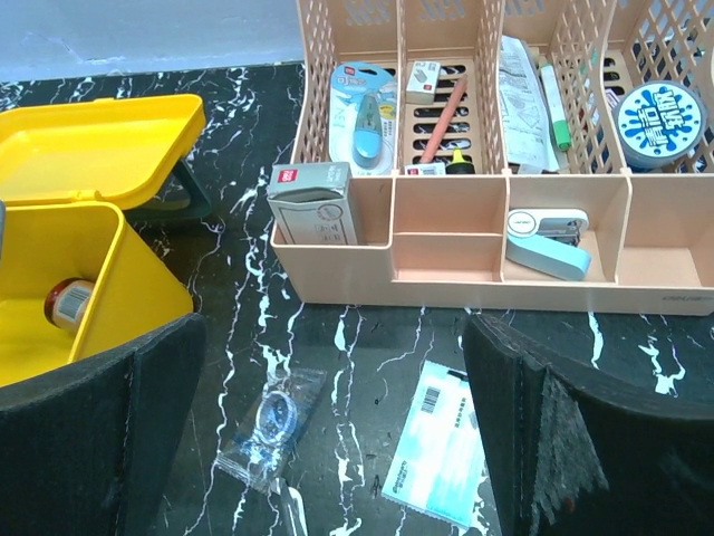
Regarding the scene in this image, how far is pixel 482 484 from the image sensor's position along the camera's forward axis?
0.292 meters

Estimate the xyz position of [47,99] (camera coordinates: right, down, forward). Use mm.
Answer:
(-409, -227, 572)

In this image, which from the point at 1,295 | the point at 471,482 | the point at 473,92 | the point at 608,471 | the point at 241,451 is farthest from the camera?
the point at 473,92

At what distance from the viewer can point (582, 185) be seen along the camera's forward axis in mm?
309

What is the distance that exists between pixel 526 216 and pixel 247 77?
39.7 centimetres

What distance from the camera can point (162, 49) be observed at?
0.576 m

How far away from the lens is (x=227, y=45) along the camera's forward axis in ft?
1.846

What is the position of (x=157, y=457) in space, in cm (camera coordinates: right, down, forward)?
(-5.0, 4.7, 11.0)

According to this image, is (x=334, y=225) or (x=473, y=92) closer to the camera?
(x=334, y=225)

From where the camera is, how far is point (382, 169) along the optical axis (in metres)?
0.426

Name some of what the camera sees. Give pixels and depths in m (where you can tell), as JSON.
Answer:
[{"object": "blue-white sachet", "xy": [441, 441], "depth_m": 0.307}, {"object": "small clear packet", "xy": [268, 430]}]

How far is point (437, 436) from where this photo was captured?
0.309 meters

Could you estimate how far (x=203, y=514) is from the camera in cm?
30.3

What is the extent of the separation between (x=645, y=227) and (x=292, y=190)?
274 millimetres

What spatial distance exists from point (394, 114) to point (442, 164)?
9.4 cm

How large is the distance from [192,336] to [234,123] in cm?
42.7

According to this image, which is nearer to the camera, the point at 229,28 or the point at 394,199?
the point at 394,199

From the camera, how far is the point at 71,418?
76 millimetres
